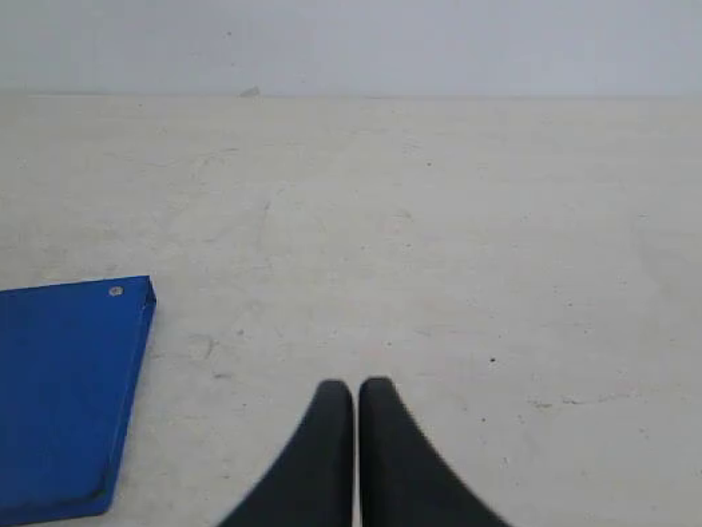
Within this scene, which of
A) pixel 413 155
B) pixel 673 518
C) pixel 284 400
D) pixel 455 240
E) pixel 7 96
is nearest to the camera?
pixel 673 518

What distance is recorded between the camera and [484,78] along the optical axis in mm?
649

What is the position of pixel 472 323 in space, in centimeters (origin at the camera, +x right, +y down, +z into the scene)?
(7.4, 3.6, 39.8)

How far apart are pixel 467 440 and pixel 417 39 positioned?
43.4 centimetres

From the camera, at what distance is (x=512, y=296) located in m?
0.42

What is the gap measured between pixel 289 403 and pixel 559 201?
27.2 cm

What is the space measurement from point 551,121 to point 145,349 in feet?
1.39

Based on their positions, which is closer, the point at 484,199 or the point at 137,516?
the point at 137,516

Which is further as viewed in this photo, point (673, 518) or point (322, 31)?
point (322, 31)

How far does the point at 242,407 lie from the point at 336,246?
0.15 metres

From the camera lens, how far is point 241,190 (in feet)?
1.78

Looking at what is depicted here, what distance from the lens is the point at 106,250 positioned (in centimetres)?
48.1

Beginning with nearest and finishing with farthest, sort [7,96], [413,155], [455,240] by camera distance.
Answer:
[455,240], [413,155], [7,96]

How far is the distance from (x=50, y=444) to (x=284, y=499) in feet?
0.95

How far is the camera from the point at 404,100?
671 millimetres

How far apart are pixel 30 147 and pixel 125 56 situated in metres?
0.15

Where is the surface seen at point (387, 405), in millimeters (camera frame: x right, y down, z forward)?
(6, 23, 105)

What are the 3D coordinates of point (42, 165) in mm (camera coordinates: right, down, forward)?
(-276, -88, 595)

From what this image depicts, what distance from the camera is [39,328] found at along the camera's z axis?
15.42 inches

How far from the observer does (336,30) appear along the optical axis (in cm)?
64.6

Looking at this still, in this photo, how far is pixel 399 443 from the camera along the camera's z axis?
9.2 cm

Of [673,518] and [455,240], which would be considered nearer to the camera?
[673,518]

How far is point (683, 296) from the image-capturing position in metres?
0.41
